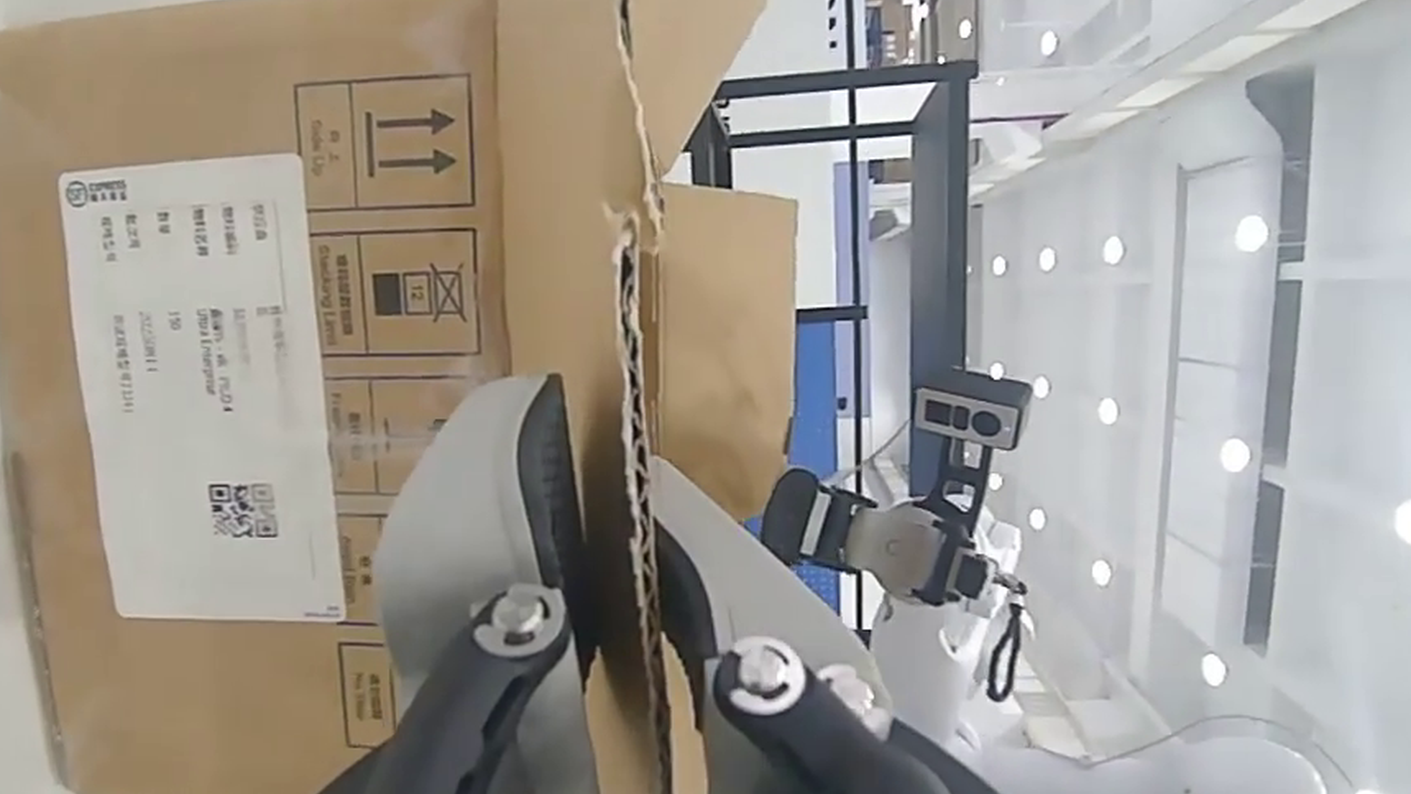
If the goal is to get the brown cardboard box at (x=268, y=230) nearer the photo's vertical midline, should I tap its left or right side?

left

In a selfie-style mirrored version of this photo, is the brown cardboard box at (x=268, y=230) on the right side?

yes

